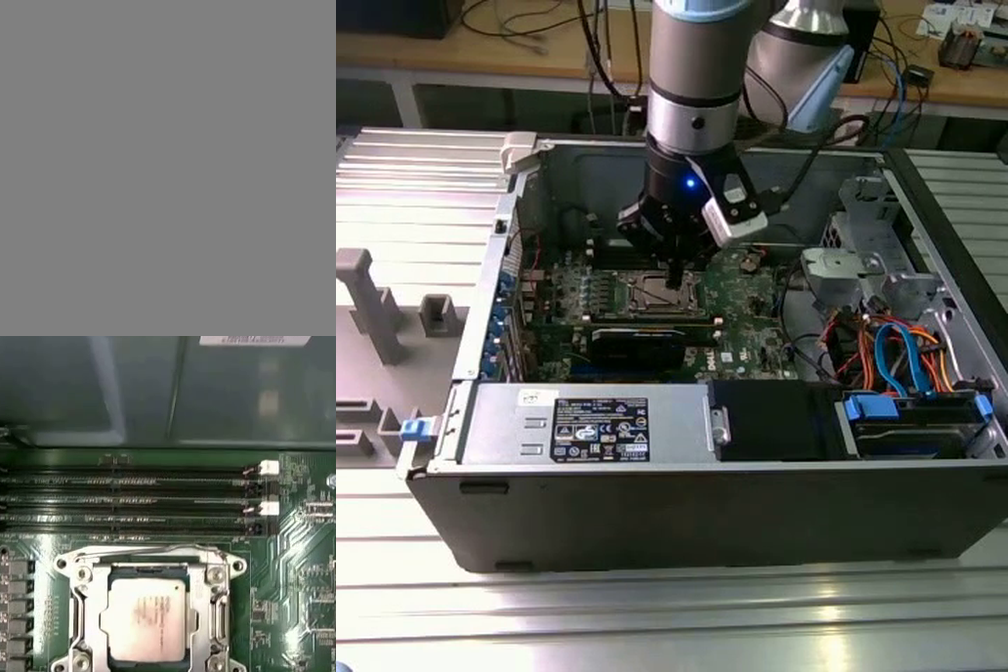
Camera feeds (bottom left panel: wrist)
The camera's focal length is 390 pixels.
At what distance from the camera does pixel (232, 354) appear, in millimetres? Digits only.
119
Between the cpu cover seen at (209, 618) and pixel (160, 367), which is at greater depth?
cpu cover seen at (209, 618)
From this vantage point, how far off is pixel (93, 493), in millimetres? Digits only.
207
